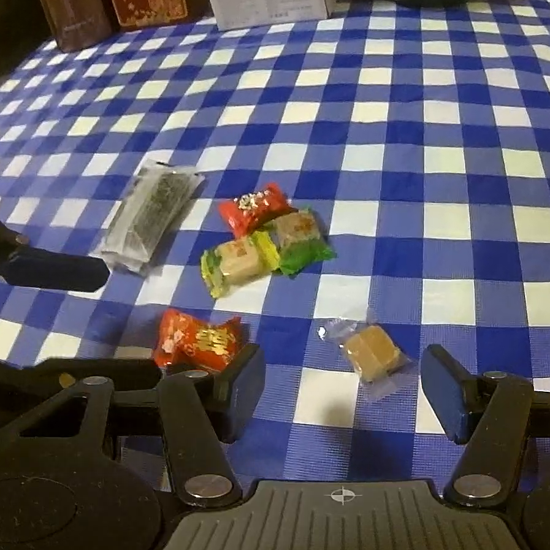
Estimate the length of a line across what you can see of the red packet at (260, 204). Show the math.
Real size: about 3.9 cm
Edges: (226, 223), (283, 193)
Size in the image = sqrt((283 - 226)^2 + (223 - 193)^2) = 64 px
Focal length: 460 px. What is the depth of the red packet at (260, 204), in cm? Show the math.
Depth = focal length * real size / size in the image = 460 * 3.9 / 64 = 28.0 cm
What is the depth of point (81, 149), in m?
0.36
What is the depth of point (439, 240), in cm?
25.6
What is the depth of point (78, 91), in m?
0.43
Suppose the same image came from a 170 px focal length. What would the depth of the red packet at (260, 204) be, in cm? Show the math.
Depth = focal length * real size / size in the image = 170 * 3.9 / 64 = 10.4 cm
